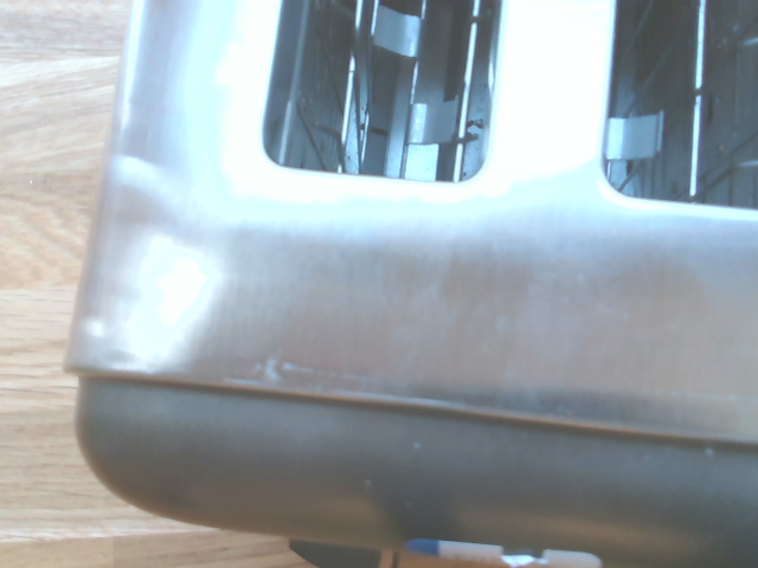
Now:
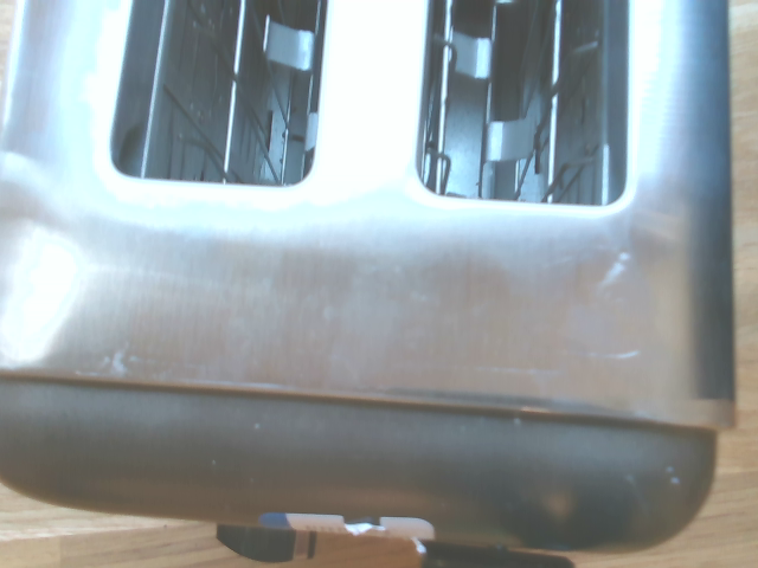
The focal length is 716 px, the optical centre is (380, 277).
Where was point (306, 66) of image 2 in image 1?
[411, 53]
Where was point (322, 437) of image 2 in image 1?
[491, 460]
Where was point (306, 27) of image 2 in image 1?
[412, 12]
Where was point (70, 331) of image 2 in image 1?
[218, 334]
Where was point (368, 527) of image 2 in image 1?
[529, 559]
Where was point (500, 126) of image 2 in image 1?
[620, 122]
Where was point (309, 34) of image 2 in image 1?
[416, 20]
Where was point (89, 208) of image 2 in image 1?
[239, 200]
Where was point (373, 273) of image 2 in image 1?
[553, 282]
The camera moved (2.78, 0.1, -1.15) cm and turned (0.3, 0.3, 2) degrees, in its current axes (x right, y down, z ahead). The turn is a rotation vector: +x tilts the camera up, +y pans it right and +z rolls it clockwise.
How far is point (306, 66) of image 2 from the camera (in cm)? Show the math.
Match in image 1: (411, 53)
Lens distortion: small
With the camera's turn undone = (411, 53) rotated by (-0.3, -0.3, -2) degrees = (399, 56)
Disparity in x = 399 - 306 = 93 px
Pixels from centre = 399 - 380 = 19 px
Depth = (focal length * move right - pixels from centre * move ahead) / disparity = (716 * 2.78 - 19 * (-1.15)) / 93 = (1990.48 - (-21.85)) / 93 = 2012.33 / 93 = 21.6 cm
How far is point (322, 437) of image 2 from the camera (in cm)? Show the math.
Match in image 1: (491, 460)
Lens distortion: small
With the camera's turn undone = (491, 460) rotated by (-0.3, -0.3, -2) degrees = (494, 460)
Disparity in x = 494 - 322 = 172 px
Pixels from centre = 494 - 380 = 114 px
Depth = (focal length * move right - pixels from centre * move ahead) / disparity = (716 * 2.78 - 114 * (-1.15)) / 172 = (1990.48 - (-131.1)) / 172 = 2121.58 / 172 = 12.3 cm
